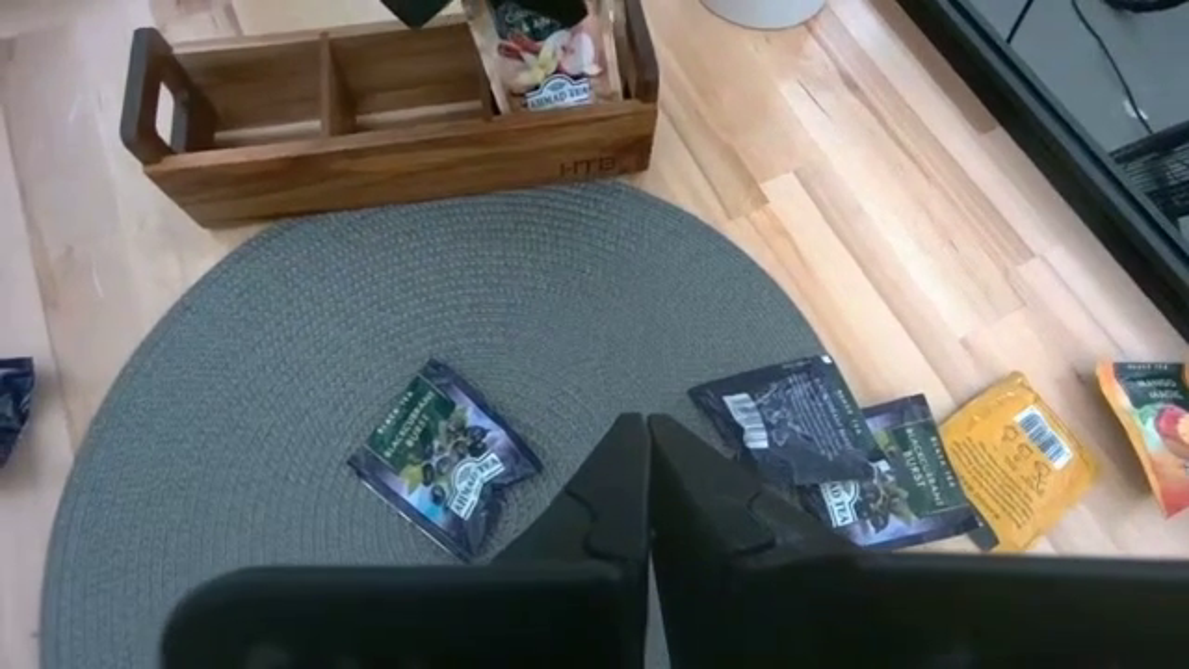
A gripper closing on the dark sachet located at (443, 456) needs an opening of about 7 cm.
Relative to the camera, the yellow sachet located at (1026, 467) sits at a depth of 28 cm.
